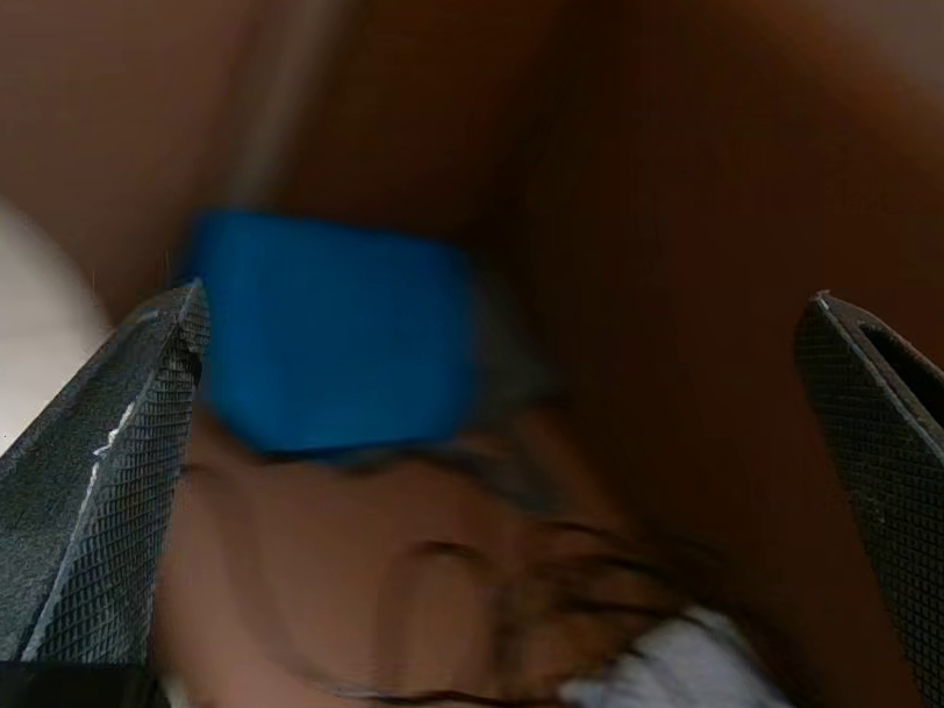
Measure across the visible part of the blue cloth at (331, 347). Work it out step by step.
Physical size ≈ 22.9 cm
Edge pixels: (320, 457), (344, 225)
Apparent size = √((344 − 320)² + (457 − 225)²) = 233 px
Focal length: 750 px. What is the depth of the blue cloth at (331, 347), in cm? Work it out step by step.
Depth = focal length × physical size / apparent size = 750 × 22.9 / 233 = 73.7 cm
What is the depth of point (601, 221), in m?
0.73
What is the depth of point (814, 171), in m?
0.57
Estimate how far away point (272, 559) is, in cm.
67.2
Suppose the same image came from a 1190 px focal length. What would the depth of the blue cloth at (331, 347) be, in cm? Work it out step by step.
Depth = focal length × physical size / apparent size = 1190 × 22.9 / 233 = 117.0 cm
